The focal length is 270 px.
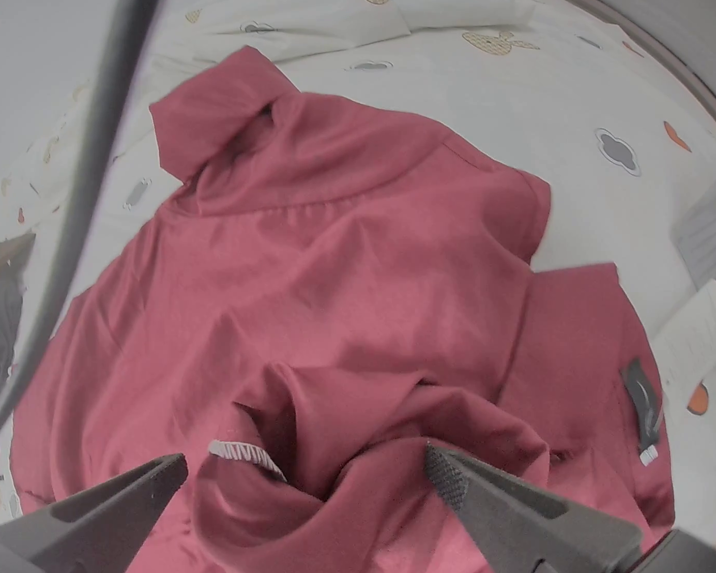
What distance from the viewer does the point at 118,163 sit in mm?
282

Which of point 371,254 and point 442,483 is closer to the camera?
point 442,483

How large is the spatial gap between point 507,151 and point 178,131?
0.231 meters

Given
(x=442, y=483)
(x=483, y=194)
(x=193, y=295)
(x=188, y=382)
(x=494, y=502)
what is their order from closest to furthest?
(x=494, y=502)
(x=442, y=483)
(x=483, y=194)
(x=188, y=382)
(x=193, y=295)

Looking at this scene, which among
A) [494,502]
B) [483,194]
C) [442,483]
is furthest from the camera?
[483,194]

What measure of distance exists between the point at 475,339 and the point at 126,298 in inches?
9.54

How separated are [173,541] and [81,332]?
17.7cm

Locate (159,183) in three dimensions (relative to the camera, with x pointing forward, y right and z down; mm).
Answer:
(232, -204, -118)

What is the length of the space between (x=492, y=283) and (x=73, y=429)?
31.9 centimetres

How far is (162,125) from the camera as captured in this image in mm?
143

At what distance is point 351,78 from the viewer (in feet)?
0.764

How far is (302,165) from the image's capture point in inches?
6.40

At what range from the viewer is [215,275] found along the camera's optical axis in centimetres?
16.0

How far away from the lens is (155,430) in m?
0.125

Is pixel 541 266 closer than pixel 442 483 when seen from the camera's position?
No

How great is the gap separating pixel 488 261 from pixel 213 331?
0.141 metres

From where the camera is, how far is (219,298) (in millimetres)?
151

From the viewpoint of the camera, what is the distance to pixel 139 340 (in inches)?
6.28

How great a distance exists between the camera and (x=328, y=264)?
0.126m

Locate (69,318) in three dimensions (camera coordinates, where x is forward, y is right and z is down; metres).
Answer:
(0.159, -0.264, 0.020)

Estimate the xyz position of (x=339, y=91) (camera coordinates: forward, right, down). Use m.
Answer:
(0.227, -0.010, -0.183)

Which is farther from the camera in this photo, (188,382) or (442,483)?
(188,382)
